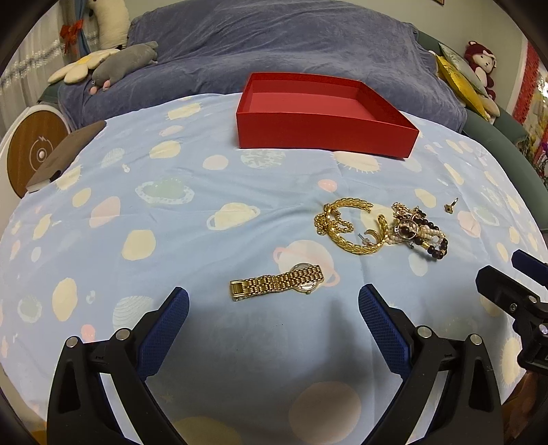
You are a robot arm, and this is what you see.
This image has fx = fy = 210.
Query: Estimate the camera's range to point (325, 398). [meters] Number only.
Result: 0.098
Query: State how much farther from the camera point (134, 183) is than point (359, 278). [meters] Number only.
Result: 0.054
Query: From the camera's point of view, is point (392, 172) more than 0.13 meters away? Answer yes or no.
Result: Yes.
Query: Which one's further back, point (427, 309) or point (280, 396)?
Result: point (427, 309)
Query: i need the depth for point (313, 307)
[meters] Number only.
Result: 0.136
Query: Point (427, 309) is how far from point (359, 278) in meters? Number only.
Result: 0.069
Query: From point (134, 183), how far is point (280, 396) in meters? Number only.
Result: 0.252
